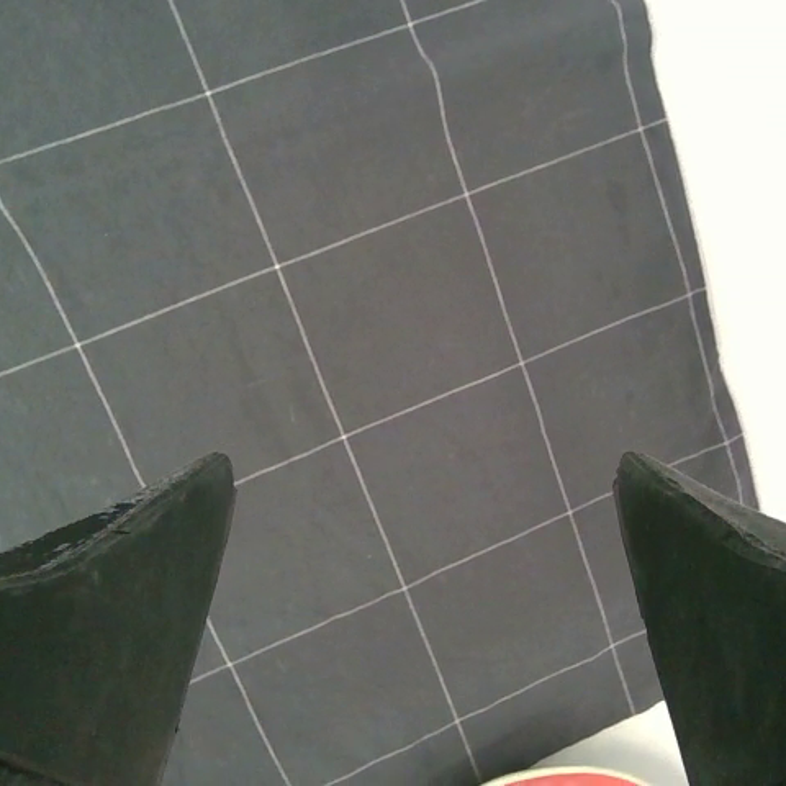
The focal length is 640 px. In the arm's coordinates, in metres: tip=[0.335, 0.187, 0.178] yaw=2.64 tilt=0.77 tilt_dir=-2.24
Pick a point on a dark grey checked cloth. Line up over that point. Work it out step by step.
Dark grey checked cloth: pixel (357, 246)
Going straight down, the gripper lands at: (368, 381)
Gap right in the image: about -0.004 m
Gap up in the image: about 0.064 m
Image right, in the arm's axes = (cos(yaw), sin(yaw)) = (cos(2.64), sin(2.64)) = (-0.877, 0.481)
Image up, in the arm's axes = (-sin(yaw), cos(yaw)) = (-0.481, -0.877)
Move = gap right * image right + gap up * image up = -0.004 * (-0.877, 0.481) + 0.064 * (-0.481, -0.877) = (-0.027, -0.058) m
Goal = tip + move = (0.335, 0.187) + (-0.027, -0.058) = (0.308, 0.129) m
Distance to move = sqrt((-0.027)^2 + (-0.058)^2) = 0.064 m
Lined up to begin with (within 0.02 m)? 0.064 >= 0.02, so no
